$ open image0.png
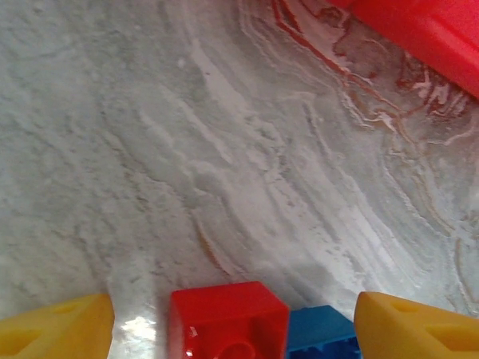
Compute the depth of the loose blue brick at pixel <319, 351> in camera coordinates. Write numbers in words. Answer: Ten centimetres
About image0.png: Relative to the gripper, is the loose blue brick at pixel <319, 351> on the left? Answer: No
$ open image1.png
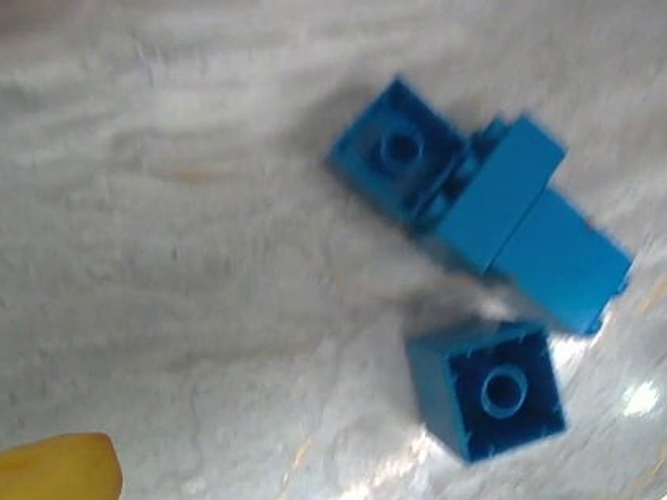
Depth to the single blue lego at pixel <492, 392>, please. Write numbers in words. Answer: Eighteen centimetres
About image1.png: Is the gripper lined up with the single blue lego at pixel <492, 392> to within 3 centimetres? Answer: No
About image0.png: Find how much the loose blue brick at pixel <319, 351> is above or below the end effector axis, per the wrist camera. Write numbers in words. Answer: Two centimetres down
